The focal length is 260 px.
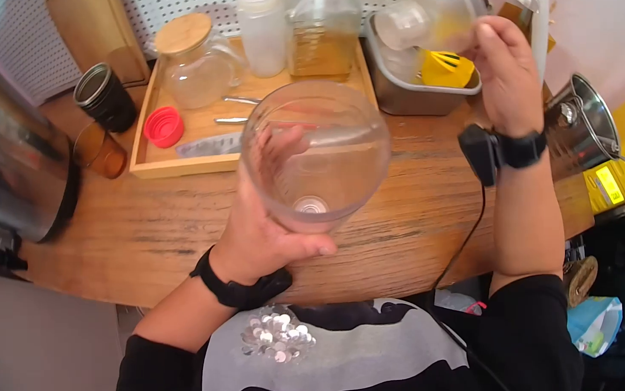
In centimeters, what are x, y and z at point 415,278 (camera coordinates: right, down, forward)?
(14.3, 11.8, 33.6)

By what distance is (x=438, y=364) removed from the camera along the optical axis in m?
0.17

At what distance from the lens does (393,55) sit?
405mm

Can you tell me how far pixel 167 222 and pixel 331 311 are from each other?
25.7 centimetres

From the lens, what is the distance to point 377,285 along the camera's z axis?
0.33 meters

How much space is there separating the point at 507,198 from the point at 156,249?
1.502 feet

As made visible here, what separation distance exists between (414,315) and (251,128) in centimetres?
23.1

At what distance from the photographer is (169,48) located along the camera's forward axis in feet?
0.89

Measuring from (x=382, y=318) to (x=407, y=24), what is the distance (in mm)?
272

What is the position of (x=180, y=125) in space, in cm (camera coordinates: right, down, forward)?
(-20.4, -10.3, 35.8)

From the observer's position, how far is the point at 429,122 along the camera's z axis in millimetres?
399

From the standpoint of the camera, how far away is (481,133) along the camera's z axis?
8.34 inches

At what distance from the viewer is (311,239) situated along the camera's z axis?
0.672 ft

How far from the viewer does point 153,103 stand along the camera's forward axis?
0.37m

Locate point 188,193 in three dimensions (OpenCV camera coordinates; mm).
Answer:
(-182, 0, 357)

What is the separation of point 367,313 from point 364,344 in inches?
1.61

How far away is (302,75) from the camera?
38.9cm
